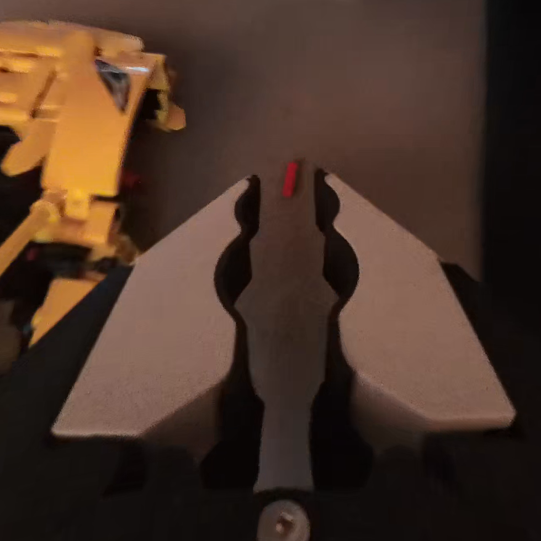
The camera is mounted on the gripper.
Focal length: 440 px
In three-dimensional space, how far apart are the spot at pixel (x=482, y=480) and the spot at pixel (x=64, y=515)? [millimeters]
53

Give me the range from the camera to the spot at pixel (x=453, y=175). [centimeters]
18.2

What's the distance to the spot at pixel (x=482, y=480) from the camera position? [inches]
2.4

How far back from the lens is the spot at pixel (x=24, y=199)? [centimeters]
14.8

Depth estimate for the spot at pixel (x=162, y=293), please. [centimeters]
8.9

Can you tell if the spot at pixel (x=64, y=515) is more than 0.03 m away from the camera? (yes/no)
yes

